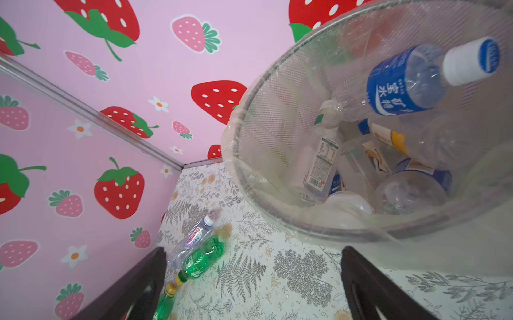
Q: Quick one: the blue-labelled bottle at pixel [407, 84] relative to the gripper fingertips, in centimeters, axes x right, y down, z forward?
A: (15.6, -11.8, 8.7)
